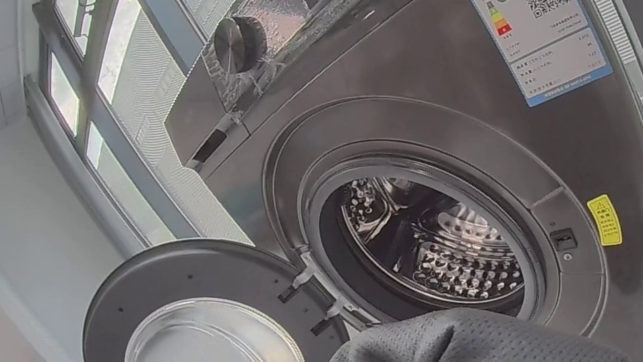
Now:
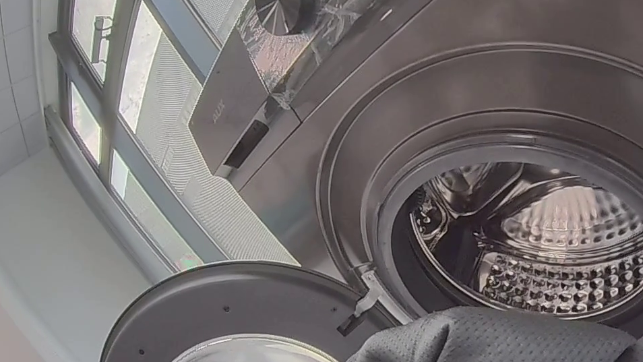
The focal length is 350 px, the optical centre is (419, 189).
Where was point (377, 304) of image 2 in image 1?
[312, 279]
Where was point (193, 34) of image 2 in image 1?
[171, 14]
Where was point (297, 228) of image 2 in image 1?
[253, 216]
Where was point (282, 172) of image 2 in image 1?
[238, 169]
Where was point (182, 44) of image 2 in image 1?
[160, 23]
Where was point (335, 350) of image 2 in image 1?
[278, 316]
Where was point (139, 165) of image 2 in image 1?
[114, 137]
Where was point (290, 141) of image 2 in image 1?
[243, 147]
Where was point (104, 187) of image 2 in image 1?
[80, 158]
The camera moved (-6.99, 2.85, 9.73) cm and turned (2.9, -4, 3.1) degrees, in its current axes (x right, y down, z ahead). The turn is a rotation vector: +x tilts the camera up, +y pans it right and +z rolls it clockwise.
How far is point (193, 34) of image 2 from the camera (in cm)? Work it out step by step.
Same point in image 1: (171, 14)
Lens distortion: too large to triangulate
Depth: about 129.8 cm
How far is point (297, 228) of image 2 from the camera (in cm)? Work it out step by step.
Same point in image 1: (253, 216)
Lens distortion: too large to triangulate
Depth: about 44.4 cm
